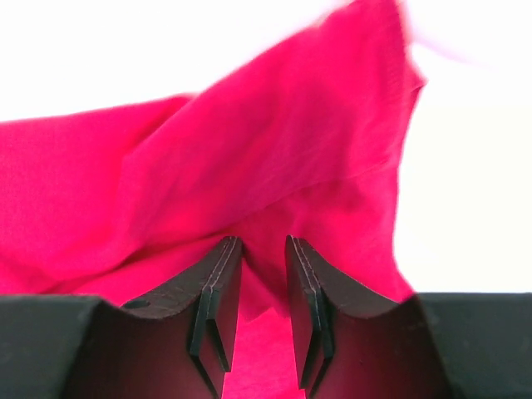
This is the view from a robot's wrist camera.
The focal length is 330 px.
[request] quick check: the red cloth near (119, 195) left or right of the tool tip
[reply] left
